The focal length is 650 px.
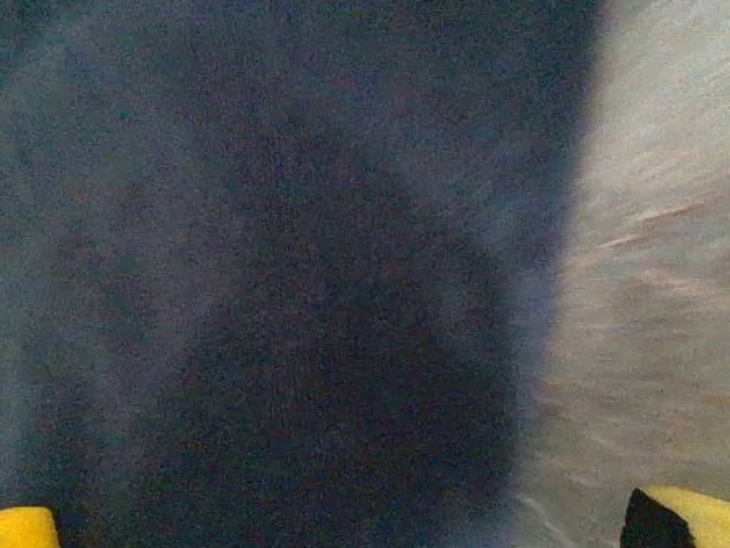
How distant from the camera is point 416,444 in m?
0.117

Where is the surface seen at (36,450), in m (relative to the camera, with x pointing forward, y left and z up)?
(0.158, 0.084, -0.045)

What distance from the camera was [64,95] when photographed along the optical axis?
14.9 cm

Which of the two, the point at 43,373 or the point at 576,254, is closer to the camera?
the point at 576,254

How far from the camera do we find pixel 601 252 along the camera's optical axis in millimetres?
104

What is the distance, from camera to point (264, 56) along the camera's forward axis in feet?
0.416

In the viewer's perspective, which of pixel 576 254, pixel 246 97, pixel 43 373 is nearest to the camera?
pixel 576 254

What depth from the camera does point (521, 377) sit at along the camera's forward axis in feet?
0.358

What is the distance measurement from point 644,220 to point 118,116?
0.110 metres

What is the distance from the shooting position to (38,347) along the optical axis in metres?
0.156

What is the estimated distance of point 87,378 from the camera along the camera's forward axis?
15.0 cm

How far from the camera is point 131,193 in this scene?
142mm

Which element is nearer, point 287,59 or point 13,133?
point 287,59

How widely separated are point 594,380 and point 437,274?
3.1cm

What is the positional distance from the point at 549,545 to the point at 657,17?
8.6 centimetres

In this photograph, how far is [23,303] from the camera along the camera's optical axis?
0.519 feet

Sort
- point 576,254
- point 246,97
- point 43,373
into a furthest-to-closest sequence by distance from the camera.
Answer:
1. point 43,373
2. point 246,97
3. point 576,254

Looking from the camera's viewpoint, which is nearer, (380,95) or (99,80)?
(380,95)

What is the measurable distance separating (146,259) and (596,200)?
0.307 ft

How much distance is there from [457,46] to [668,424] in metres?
0.070

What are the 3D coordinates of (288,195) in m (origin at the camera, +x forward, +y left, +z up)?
(0.126, 0.015, 0.015)

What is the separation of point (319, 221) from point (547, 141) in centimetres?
4.3

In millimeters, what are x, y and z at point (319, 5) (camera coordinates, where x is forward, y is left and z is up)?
(122, 9, 51)
